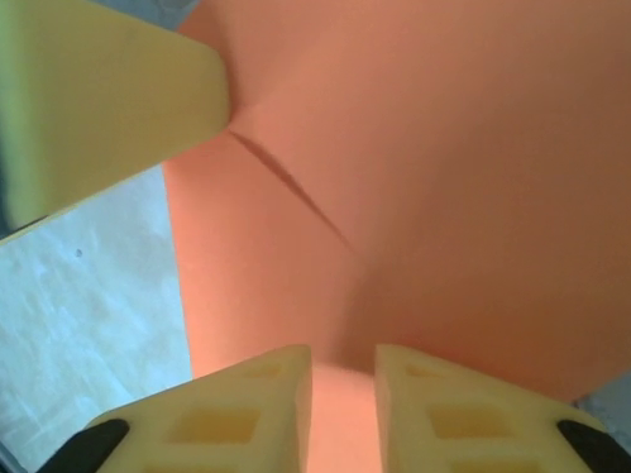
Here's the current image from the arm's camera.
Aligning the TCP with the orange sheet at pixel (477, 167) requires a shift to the right.
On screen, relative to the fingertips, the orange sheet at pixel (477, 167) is higher.
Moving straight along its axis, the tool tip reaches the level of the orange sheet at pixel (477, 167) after 10 mm.
